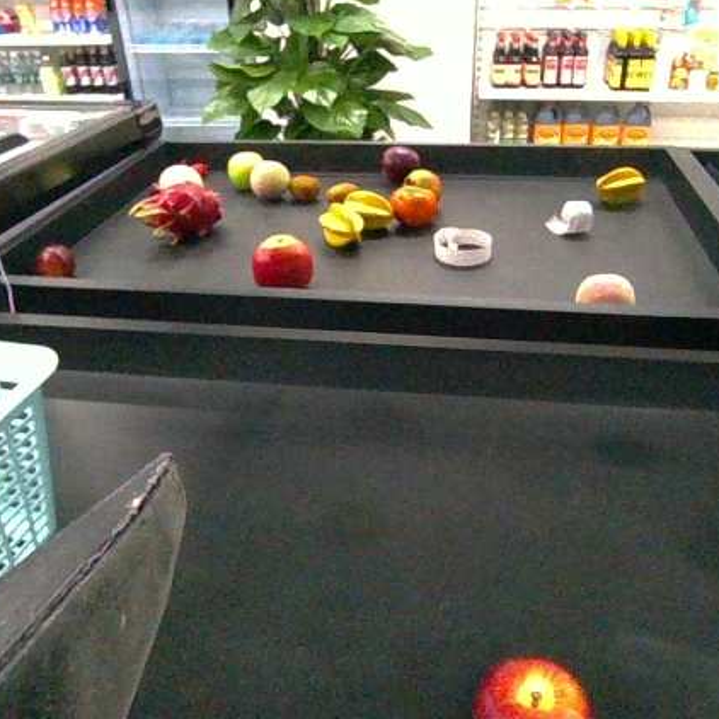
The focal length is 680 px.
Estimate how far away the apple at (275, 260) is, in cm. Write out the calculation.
True size ≈ 9.1 cm
Edges: (253, 260), (312, 260)
Size in pixels = 312 − 253 = 59 px
Depth = focal length × true size / size in pixels = 680 × 9.1 / 59 = 104.9 cm
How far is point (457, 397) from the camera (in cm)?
80.8
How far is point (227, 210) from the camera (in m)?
1.372
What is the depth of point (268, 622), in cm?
55.4
